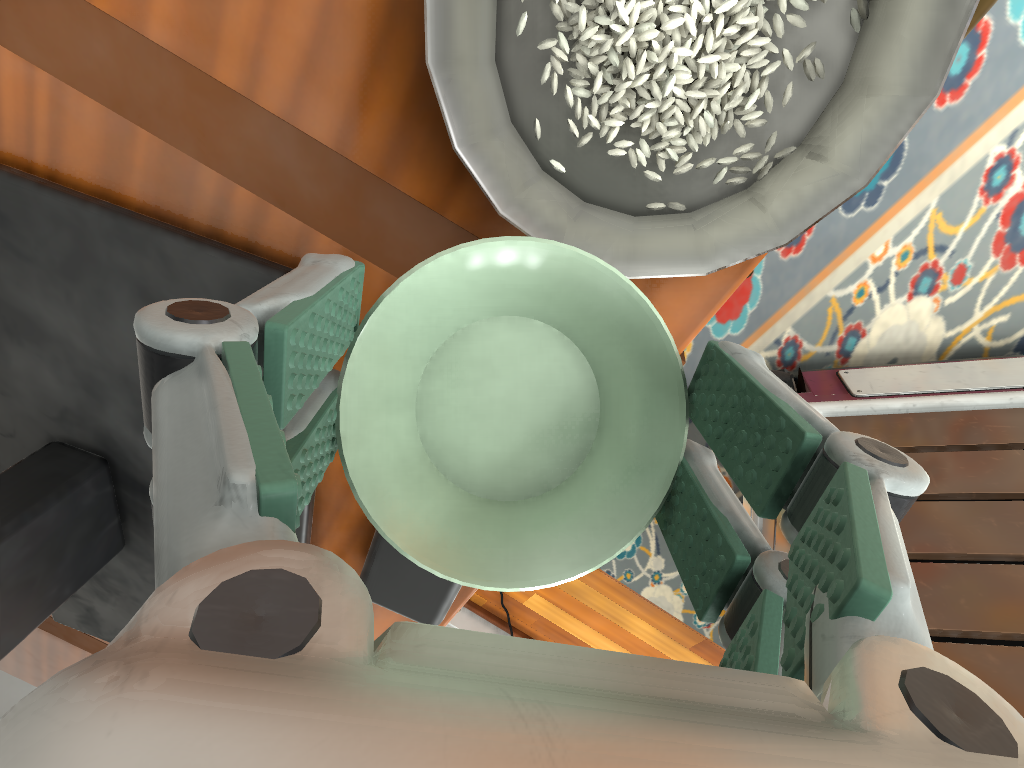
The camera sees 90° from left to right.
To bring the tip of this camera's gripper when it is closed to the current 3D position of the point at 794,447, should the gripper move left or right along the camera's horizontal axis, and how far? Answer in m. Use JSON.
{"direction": "right", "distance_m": 0.049}

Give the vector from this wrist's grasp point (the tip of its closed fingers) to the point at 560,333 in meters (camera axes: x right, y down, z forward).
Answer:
(0.012, -0.021, 0.024)

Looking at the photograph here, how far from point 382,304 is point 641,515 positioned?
0.085 m

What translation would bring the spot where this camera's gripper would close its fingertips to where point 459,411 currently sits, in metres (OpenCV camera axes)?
(-0.018, 0.002, 0.021)

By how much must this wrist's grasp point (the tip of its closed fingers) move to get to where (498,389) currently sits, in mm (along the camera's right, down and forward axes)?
(-6, -4, 22)

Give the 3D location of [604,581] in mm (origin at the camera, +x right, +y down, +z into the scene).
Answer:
(204, 436, 1136)

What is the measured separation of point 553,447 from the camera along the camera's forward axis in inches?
6.04

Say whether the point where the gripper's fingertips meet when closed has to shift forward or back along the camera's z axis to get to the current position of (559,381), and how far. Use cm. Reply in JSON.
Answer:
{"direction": "forward", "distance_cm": 2.4}

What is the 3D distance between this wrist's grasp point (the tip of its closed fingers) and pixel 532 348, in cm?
2.9

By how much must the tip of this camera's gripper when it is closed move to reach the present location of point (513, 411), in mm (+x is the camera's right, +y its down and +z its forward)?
(-2, 2, 23)

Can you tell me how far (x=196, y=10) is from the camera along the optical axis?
195 mm

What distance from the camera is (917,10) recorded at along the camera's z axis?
0.137 m

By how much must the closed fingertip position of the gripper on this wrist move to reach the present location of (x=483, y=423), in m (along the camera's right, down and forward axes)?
(-0.011, 0.006, 0.022)

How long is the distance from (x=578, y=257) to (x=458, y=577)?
0.086 m

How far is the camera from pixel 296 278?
0.100 meters

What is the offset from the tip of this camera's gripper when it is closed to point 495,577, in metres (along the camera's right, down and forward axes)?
(-0.006, 0.043, 0.002)

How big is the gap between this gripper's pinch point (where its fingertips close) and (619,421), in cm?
3.6

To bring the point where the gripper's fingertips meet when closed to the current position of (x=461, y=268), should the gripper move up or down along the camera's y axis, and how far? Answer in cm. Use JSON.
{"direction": "up", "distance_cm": 3.5}

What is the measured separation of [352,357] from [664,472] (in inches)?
3.34

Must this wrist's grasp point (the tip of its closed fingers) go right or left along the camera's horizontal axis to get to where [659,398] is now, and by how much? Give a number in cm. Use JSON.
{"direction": "right", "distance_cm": 3.8}
